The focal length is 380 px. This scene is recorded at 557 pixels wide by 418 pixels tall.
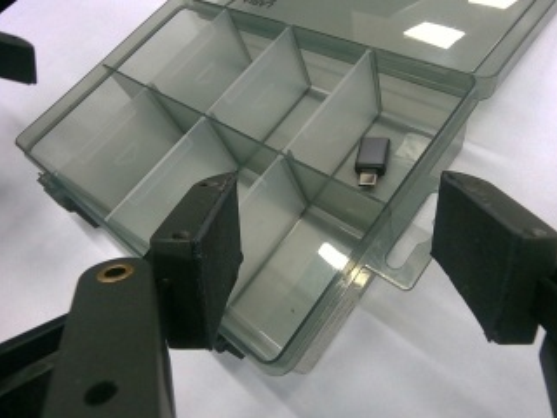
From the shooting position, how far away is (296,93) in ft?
0.701

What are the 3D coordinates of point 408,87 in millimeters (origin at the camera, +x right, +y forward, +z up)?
(61, 172, 57)

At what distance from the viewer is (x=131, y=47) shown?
23.4 centimetres

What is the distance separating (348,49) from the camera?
17.8 centimetres

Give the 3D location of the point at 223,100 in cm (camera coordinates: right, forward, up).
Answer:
(-2.5, 17.9, 5.1)

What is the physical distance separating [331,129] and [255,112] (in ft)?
0.158

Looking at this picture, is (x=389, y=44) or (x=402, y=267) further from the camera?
(x=389, y=44)

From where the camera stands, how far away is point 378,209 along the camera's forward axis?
130mm

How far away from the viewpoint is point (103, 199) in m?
0.211

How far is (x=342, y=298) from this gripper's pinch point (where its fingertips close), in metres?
0.030

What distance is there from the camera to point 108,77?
0.763ft

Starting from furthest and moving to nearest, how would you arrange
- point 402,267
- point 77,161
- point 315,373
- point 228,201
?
point 77,161
point 315,373
point 402,267
point 228,201

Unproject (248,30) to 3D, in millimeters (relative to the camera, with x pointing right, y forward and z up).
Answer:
(-17, 219, 103)

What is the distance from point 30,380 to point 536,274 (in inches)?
3.67

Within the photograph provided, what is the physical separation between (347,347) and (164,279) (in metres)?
0.097

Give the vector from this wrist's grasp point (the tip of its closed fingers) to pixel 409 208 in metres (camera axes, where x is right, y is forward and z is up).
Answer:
(0.028, 0.018, 0.009)

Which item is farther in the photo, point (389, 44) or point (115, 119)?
point (389, 44)

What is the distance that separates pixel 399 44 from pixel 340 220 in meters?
0.118

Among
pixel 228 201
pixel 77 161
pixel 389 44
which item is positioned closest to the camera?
pixel 228 201

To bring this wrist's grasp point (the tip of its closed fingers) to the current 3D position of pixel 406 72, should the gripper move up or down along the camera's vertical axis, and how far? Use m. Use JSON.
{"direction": "up", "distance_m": 0.069}

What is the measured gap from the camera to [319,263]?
0.167 m

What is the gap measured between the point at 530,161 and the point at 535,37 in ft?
0.251

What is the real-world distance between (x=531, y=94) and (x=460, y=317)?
0.116m

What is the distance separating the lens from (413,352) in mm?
139

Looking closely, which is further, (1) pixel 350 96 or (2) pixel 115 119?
(2) pixel 115 119

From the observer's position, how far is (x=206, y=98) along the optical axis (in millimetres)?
231

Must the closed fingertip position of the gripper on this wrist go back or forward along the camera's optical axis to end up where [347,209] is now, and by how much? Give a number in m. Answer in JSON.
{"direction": "forward", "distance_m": 0.042}
